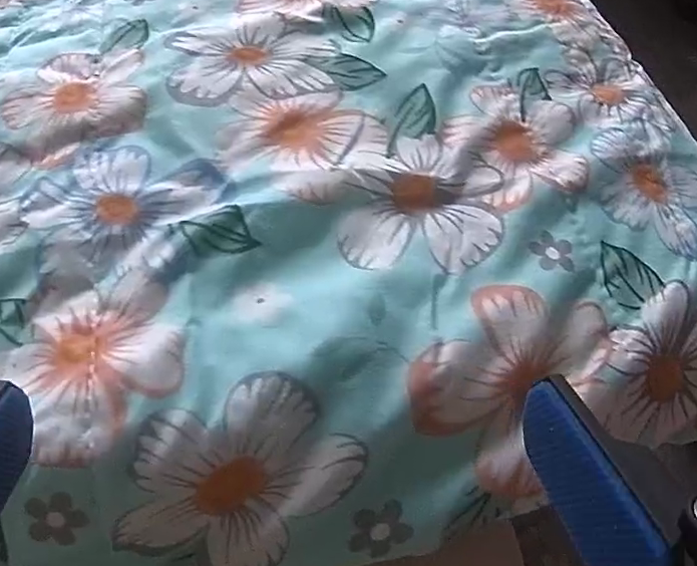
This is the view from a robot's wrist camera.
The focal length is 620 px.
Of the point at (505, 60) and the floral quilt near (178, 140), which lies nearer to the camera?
the floral quilt near (178, 140)
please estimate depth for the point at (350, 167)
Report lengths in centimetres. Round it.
23 centimeters
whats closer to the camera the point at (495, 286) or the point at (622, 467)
the point at (622, 467)
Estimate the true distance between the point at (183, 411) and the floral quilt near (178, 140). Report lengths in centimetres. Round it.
11 centimeters
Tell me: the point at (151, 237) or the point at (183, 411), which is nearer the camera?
the point at (183, 411)
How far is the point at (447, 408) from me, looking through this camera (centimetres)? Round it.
19 centimeters
